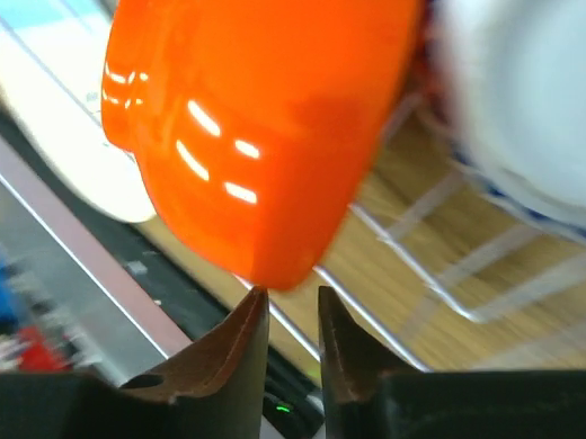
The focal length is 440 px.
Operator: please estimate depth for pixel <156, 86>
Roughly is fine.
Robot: ~119 mm
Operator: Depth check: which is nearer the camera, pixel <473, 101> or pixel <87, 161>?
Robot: Pixel <473, 101>
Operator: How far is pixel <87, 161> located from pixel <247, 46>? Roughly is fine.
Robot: ~311 mm
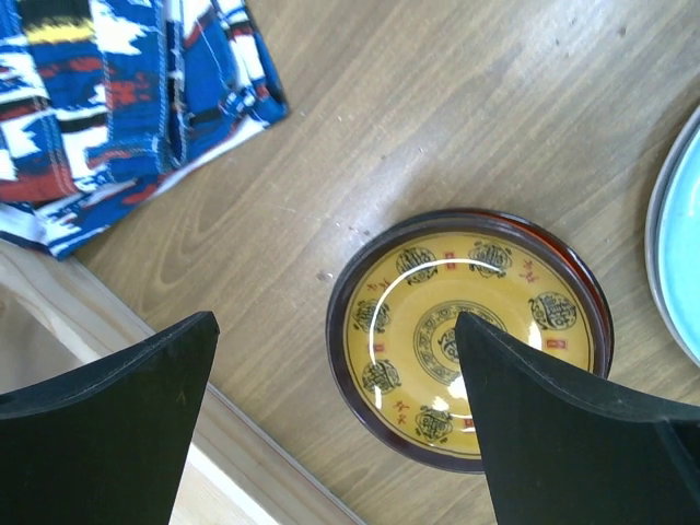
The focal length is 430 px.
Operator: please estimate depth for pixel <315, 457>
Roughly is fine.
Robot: ~334 mm
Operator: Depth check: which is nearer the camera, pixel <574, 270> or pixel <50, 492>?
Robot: Pixel <50, 492>
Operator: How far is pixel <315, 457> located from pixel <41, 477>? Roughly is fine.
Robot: ~291 mm
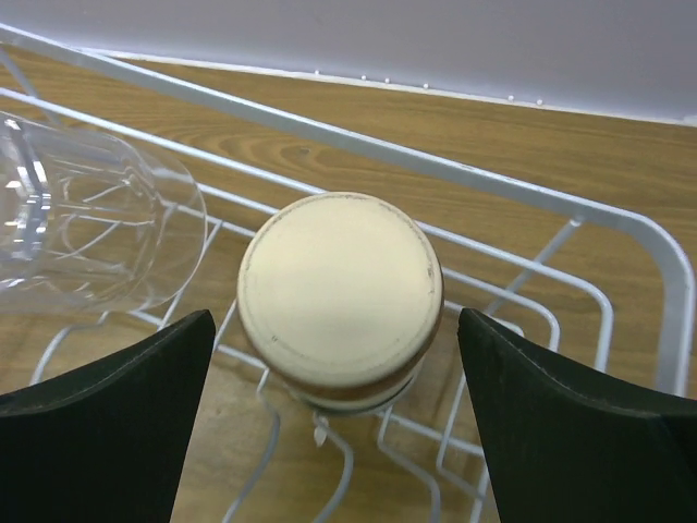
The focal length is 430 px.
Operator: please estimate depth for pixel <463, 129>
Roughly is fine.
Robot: ~279 mm
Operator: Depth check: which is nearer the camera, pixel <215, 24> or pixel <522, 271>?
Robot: Pixel <522, 271>
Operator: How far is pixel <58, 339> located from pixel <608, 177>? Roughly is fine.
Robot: ~340 mm
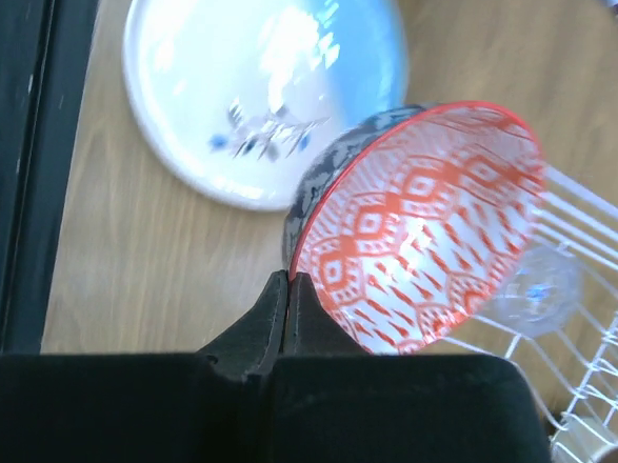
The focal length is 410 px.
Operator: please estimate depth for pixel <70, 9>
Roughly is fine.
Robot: ~288 mm
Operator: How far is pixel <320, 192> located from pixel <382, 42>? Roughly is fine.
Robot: ~244 mm
